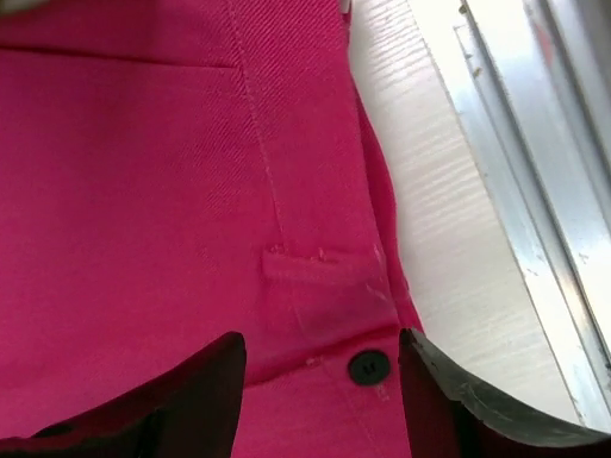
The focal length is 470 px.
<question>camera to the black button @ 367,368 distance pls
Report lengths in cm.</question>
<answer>~23.7 cm</answer>
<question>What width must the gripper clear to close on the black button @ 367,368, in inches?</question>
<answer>~0.9 in</answer>
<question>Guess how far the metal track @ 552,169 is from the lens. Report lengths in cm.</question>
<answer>~21.3 cm</answer>
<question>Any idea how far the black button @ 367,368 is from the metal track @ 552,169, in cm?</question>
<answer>~12.8 cm</answer>
